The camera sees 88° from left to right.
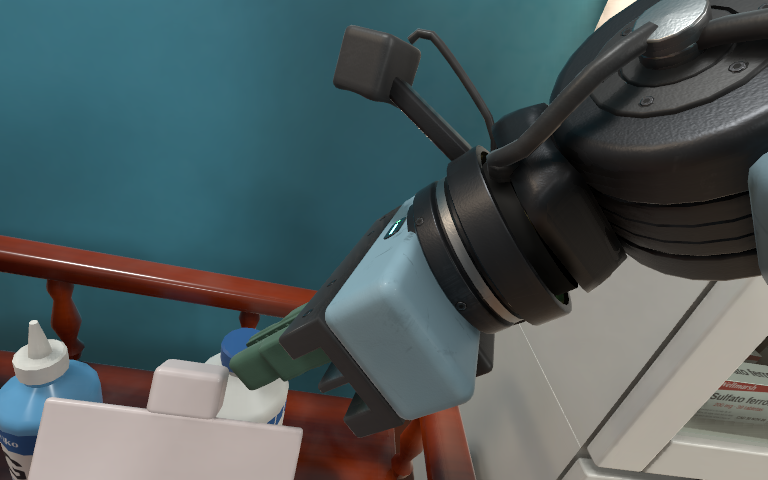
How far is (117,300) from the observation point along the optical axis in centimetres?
62.0

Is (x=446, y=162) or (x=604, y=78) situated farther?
(x=446, y=162)

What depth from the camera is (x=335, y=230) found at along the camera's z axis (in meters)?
0.57

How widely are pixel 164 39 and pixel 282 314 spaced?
33.9 centimetres

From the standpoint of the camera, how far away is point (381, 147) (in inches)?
20.39

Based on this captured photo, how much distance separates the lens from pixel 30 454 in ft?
0.83

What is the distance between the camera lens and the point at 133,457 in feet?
0.53

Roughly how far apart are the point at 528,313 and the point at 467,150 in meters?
0.06

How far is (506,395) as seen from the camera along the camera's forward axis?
490mm

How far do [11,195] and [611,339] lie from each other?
2.407 ft

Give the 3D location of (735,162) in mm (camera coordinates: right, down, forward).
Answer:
(77, -17, 87)

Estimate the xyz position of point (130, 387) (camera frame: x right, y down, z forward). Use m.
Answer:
(-0.265, 0.154, 0.415)

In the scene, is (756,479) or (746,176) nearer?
(746,176)

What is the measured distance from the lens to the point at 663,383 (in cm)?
28.8

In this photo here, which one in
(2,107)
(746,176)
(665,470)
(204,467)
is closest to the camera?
(746,176)

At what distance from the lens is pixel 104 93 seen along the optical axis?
0.47m

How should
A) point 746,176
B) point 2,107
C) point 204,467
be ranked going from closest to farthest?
point 746,176
point 204,467
point 2,107

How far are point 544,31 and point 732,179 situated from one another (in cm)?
44.5

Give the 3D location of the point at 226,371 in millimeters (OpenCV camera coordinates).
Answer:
(-70, 58, 176)

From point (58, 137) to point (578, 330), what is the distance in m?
0.64

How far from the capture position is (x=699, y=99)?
9.0 centimetres

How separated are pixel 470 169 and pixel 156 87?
1.579ft
